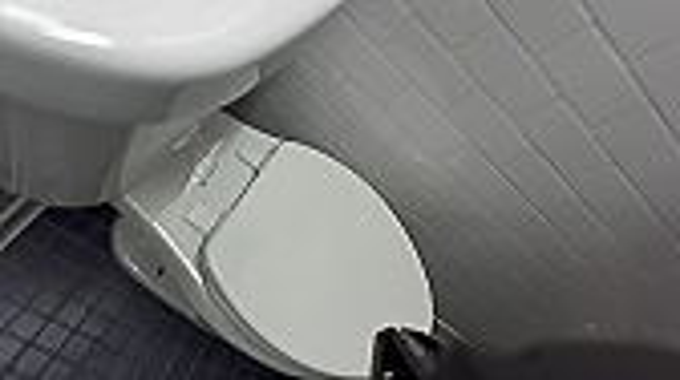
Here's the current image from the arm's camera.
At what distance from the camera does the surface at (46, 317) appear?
approximately 73.6 cm
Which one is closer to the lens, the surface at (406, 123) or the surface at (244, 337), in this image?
the surface at (244, 337)
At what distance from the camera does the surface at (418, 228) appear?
approximately 85.5 cm
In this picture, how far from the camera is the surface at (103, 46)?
approximately 14.2 cm
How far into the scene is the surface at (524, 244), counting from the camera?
approximately 76.3 cm
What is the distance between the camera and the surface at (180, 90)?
approximately 16.6 cm
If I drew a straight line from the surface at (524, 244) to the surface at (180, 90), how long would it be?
approximately 77.5 cm
